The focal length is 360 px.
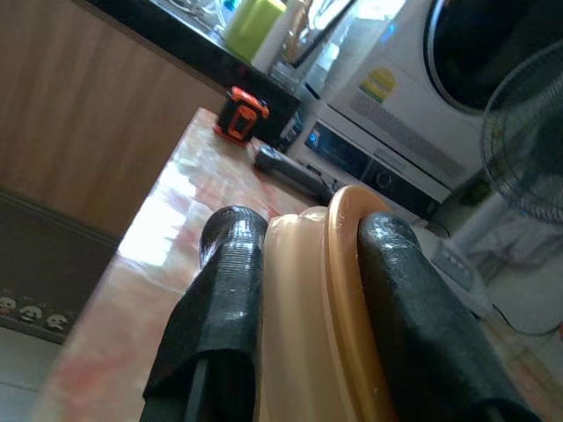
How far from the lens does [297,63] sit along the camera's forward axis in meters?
1.057

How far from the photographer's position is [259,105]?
27.95 inches

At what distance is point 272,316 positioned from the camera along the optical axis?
0.076 meters

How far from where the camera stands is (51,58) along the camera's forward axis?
93.0 centimetres

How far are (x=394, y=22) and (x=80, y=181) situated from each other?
99.6cm

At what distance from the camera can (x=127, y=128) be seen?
1.025 meters

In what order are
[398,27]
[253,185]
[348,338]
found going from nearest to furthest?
1. [348,338]
2. [253,185]
3. [398,27]

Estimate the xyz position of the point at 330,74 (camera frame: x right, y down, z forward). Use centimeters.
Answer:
(13.5, -41.3, 107.0)

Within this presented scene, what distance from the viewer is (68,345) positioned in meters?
0.219

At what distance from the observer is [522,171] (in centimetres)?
72.6

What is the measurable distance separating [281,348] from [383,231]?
1.36 inches

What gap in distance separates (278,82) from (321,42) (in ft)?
0.549

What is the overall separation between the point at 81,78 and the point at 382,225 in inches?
43.71

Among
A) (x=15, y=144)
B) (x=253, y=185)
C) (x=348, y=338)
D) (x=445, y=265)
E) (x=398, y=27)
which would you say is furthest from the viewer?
(x=15, y=144)

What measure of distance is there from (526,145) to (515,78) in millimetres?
134

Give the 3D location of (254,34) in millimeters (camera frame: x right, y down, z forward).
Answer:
(-92, -519, 1038)

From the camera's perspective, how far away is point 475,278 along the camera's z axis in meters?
0.781

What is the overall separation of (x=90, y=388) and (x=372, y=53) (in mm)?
946

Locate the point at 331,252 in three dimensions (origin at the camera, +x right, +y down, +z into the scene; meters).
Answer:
(0.010, 0.009, 0.077)

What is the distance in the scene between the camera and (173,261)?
13.18 inches

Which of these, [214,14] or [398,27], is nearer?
[398,27]

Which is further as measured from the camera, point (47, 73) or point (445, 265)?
point (47, 73)
